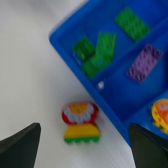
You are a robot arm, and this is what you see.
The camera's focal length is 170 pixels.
side-to-side offset of the tray located at (75,24) from fingertips
Left: 13 millimetres
Still short of the tray located at (75,24) after the jaws advance 100 millimetres straight ahead?
1) No
2) Yes
2)
